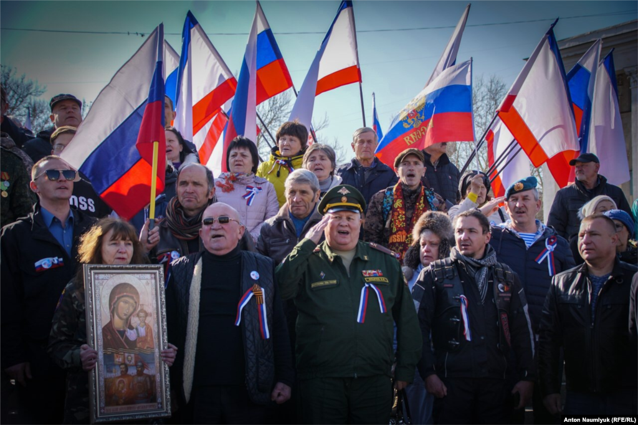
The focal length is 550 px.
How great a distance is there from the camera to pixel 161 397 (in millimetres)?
3701

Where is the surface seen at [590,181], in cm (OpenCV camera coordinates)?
(359, -42, 729)

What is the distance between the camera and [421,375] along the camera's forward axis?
463 cm

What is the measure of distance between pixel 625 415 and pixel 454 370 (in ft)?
4.47

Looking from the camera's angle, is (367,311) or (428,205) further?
(428,205)

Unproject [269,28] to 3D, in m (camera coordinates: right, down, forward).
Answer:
(-0.83, -3.08, 9.23)

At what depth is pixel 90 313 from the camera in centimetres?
369

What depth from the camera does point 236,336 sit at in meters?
4.15

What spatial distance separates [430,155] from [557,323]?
332 centimetres

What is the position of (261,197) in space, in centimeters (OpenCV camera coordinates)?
(-64, -17, 614)

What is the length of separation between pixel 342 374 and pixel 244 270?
1087mm

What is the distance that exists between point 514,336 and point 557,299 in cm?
50

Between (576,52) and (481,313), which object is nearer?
(481,313)

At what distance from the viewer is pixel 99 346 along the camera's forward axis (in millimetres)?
3654

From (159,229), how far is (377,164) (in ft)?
10.2

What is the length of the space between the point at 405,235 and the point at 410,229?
0.30ft

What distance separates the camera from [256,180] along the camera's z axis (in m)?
6.26

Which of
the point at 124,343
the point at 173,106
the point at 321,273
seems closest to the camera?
the point at 124,343

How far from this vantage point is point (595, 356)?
14.6 ft

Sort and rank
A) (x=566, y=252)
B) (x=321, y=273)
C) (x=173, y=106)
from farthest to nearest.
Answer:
(x=173, y=106) → (x=566, y=252) → (x=321, y=273)

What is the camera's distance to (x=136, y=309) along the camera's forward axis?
12.6ft

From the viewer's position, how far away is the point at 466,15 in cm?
862

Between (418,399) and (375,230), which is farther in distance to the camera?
(375,230)
